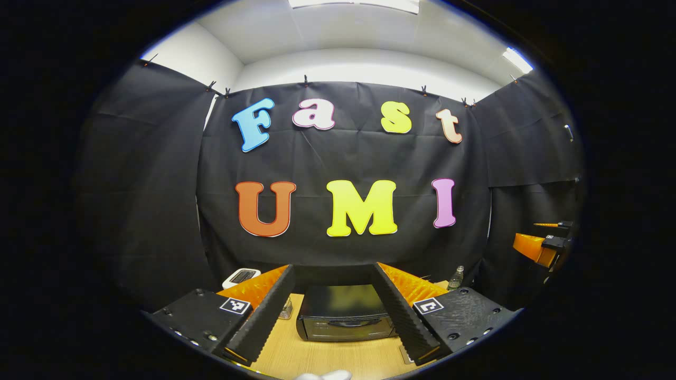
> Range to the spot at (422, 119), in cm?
75.6cm
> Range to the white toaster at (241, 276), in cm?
51.4cm
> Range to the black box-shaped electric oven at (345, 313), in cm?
33.0cm
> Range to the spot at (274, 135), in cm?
73.1cm
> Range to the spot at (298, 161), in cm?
73.1cm
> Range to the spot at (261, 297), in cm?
8.0cm
